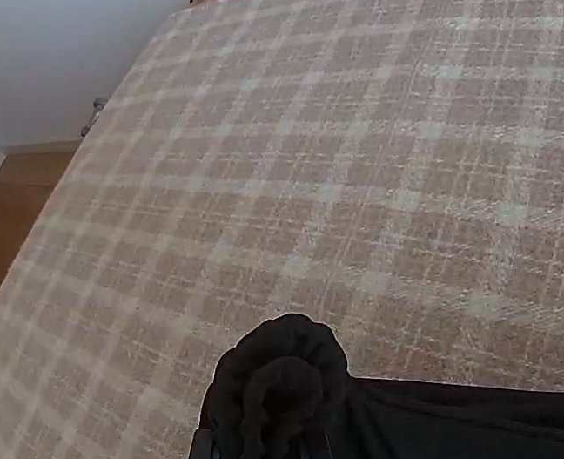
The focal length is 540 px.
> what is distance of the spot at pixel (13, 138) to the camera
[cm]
136.7 cm
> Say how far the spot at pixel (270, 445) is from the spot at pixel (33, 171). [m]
1.415 m
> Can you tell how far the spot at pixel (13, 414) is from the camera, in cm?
29.4 cm
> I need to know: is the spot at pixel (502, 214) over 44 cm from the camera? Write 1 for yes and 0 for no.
0
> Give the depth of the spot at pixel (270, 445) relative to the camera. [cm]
10.8 cm
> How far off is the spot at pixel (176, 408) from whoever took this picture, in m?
0.227 m
